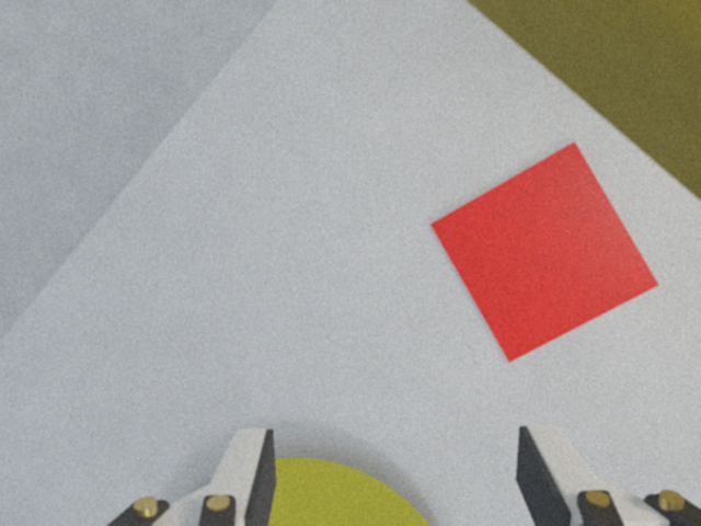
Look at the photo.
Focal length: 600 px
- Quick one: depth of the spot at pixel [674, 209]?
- Its depth is about 0.370 metres.
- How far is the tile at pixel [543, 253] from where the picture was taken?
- Approximately 0.381 metres.
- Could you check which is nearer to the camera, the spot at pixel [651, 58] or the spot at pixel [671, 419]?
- Closer: the spot at pixel [671, 419]
